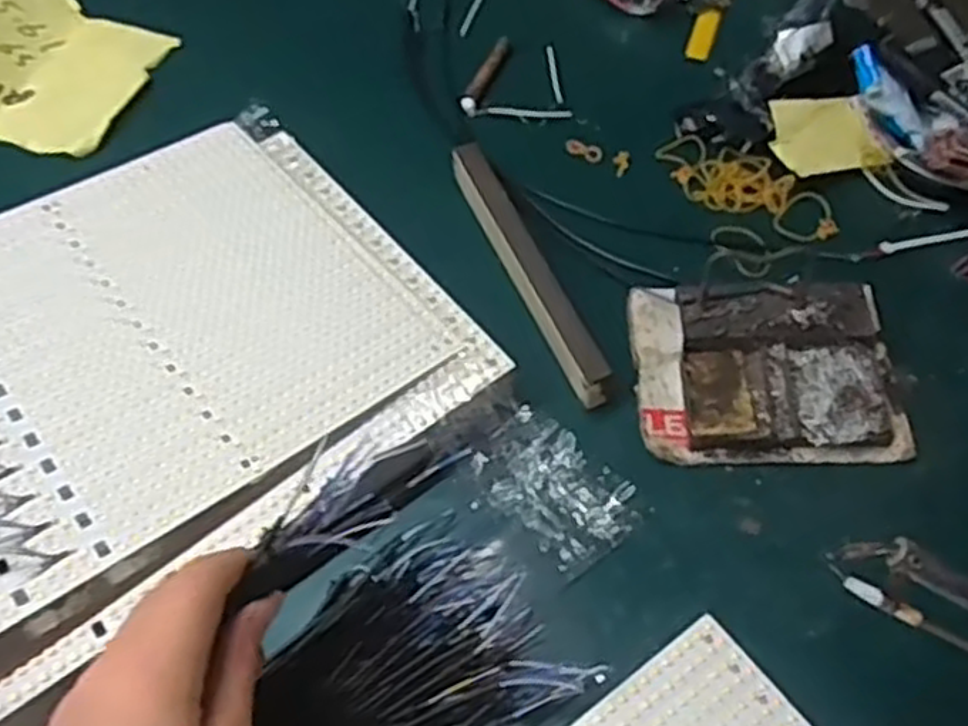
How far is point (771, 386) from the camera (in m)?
0.521
